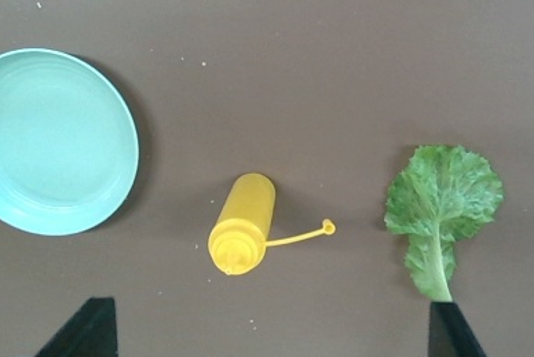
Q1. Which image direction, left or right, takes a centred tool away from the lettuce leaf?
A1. left

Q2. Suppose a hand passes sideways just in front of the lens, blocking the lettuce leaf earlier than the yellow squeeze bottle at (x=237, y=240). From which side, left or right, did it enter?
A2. right

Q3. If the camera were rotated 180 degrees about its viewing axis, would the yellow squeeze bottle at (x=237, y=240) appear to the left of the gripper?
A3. no

